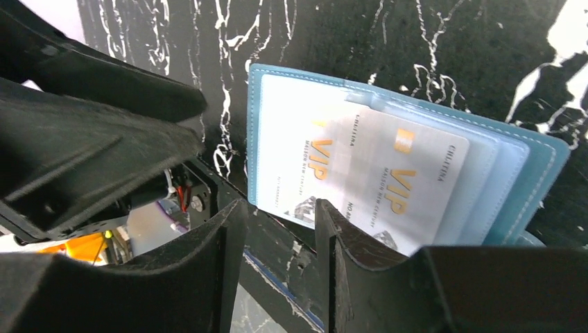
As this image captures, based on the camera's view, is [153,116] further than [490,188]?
Yes

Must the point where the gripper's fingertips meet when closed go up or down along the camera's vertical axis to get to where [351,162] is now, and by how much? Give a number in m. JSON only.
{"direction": "up", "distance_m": 0.021}

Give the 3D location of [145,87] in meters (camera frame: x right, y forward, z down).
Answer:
(-0.085, 0.169, -0.047)

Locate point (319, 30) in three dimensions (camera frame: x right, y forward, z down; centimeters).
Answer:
(1.4, 17.1, -7.9)

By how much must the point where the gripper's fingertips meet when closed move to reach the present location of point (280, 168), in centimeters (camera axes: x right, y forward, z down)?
(-0.1, 4.2, -1.8)

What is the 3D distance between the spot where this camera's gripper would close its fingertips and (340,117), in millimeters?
57

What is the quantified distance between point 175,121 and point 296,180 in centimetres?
8.3

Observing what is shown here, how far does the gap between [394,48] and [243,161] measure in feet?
0.528

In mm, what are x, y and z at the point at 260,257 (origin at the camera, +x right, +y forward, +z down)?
(-34, 300, 88)

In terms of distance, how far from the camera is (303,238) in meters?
0.238

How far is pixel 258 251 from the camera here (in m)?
0.298

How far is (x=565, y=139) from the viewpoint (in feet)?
0.364

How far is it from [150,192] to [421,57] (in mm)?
315

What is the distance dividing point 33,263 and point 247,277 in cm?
31.2

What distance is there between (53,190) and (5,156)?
0.022 meters

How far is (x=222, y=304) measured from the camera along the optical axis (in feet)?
0.317

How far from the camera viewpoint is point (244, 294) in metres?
0.346

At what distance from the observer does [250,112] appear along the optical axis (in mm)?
187

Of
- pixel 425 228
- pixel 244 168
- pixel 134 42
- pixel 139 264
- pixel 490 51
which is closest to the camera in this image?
pixel 139 264

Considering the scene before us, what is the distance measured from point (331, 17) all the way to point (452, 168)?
0.101 meters

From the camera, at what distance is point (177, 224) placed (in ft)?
1.423

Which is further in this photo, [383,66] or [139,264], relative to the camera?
[383,66]

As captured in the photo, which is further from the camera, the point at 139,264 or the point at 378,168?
the point at 378,168

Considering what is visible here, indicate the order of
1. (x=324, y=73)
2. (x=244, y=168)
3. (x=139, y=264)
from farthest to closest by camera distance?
(x=244, y=168) > (x=324, y=73) > (x=139, y=264)

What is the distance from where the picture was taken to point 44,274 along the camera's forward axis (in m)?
0.032

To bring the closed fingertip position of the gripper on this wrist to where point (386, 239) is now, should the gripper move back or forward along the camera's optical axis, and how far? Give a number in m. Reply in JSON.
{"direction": "forward", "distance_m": 0.019}

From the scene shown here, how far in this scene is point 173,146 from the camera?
0.458 feet
